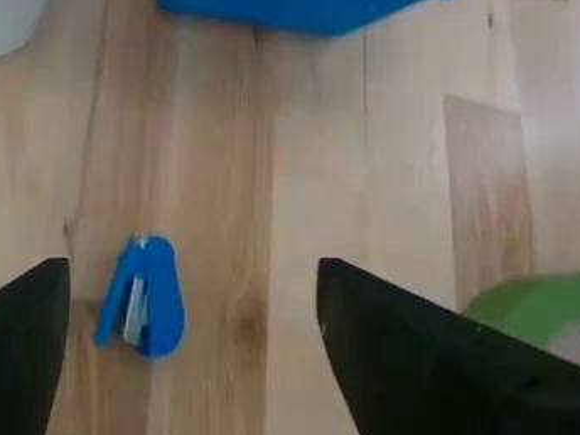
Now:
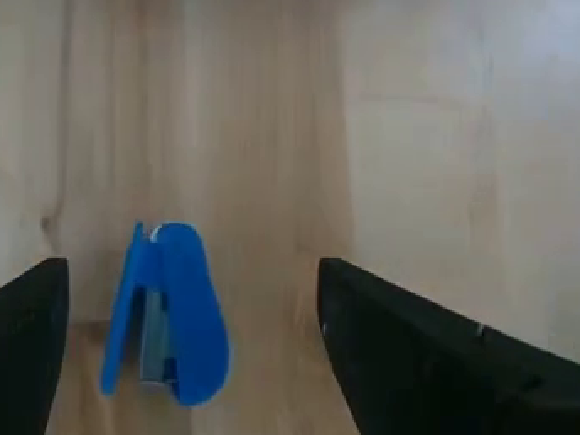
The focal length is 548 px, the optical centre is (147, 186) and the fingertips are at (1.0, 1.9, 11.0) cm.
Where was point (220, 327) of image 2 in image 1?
[180, 309]
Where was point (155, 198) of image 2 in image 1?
[143, 220]
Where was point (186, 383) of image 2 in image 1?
[155, 339]
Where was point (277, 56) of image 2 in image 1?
[232, 137]
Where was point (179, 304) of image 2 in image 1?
[156, 287]
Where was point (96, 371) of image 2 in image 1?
[90, 333]
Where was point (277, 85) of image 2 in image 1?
[230, 156]
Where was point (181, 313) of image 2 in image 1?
[157, 293]
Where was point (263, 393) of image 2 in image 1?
[201, 360]
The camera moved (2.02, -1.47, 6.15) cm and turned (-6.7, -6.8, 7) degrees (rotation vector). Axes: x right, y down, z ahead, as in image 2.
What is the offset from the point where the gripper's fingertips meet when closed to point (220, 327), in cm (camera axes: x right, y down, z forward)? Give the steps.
Same point in image 1: (180, 309)
Lens distortion: small
Without the rotation = (180, 309) rotated by (6.7, 6.8, -7) degrees = (256, 236)
Parallax in y = 236 - 327 = -91 px
Pixels from centre = 236 - 186 = 50 px
Depth = (focal length × move down - pixels from centre × move ahead) / parallax = (548 × (-1.47) - 50 × 6.15) / (-91) = (-805.56 - 307.5) / (-91) = -1113.06 / (-91) = 12.2 cm
Right of the camera = (x - centre x) × depth / focal length = (220 - 147) × 12.2 / 548 = 1.6 cm
Down from the camera = (y - centre y) × depth / focal length = (327 - 186) × 12.2 / 548 = 3.1 cm
From the fingertips = (right, down, depth) - fingertips = (1.6, 3.1, 12.2) - (1.0, 1.9, 11.0) = (0.6, 1.2, 1.2) cm
Would closing now pinch that exact spot? maybe
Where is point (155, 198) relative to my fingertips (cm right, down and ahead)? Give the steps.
Same point in image 1: (143, 220)
Lens distortion: small
Without the rotation = (143, 220) rotated by (6.7, 6.8, -7) degrees = (208, 152)
Parallax in x = 208 - 155 = 53 px
Pixels from centre = 208 - 147 = 61 px
Depth = (focal length × move right - pixels from centre × move ahead) / parallax = (548 × 2.02 - 61 × 6.15) / 53 = (1106.96 - 375.15) / 53 = 731.81 / 53 = 13.8 cm
Right of the camera = (x - centre x) × depth / focal length = (155 - 147) × 13.8 / 548 = 0.2 cm
Down from the camera = (y - centre y) × depth / focal length = (198 - 186) × 13.8 / 548 = 0.3 cm
From the fingertips = (right, down, depth) - fingertips = (0.2, 0.3, 13.8) - (1.0, 1.9, 11.0) = (-0.8, -1.6, 2.8) cm
Would closing now pinch that exact spot? no
